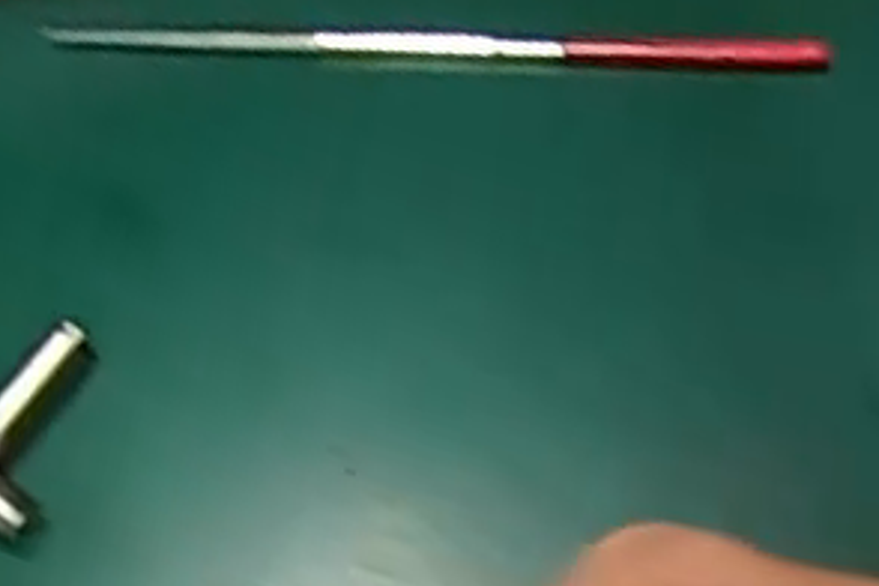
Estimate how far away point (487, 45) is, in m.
0.313
